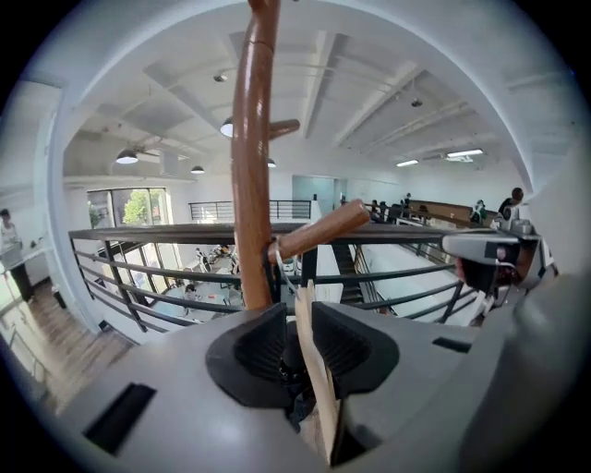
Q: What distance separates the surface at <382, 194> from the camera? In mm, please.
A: I'd estimate 5752 mm.
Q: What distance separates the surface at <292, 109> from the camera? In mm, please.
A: I'd estimate 3228 mm.
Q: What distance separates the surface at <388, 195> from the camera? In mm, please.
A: I'd estimate 5747 mm.
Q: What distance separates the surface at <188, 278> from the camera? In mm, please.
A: I'd estimate 556 mm.
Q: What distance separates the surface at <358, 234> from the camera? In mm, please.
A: I'd estimate 520 mm.
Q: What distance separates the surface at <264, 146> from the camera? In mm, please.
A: I'd estimate 101 mm.
